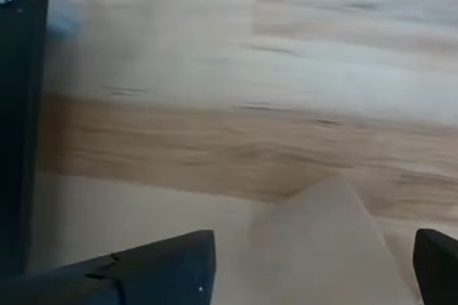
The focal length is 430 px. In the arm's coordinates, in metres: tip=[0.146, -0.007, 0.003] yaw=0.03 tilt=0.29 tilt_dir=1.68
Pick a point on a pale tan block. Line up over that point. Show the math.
Pale tan block: pixel (343, 284)
Spot straight below the gripper: (311, 240)
Offset right in the image ≈ 0.009 m
Offset up in the image ≈ -0.012 m
Image right, in the arm's axes = (cos(yaw), sin(yaw)) = (cos(0.03), sin(0.03)) = (1.000, 0.030)
Image up, in the arm's axes = (-sin(yaw), cos(yaw)) = (-0.030, 1.000)
Move = offset right * image right + offset up * image up = 0.009 * (1.000, 0.030) + (-0.012) * (-0.030, 1.000) = (0.009, -0.012) m
Goal = tip + move = (0.146, -0.007) + (0.009, -0.012) = (0.155, -0.019) m
Distance to move = sqrt(0.009^2 + (-0.012)^2) = 0.015 m
Lined up already (within 0.02 m)? 0.015 < 0.02, so yes
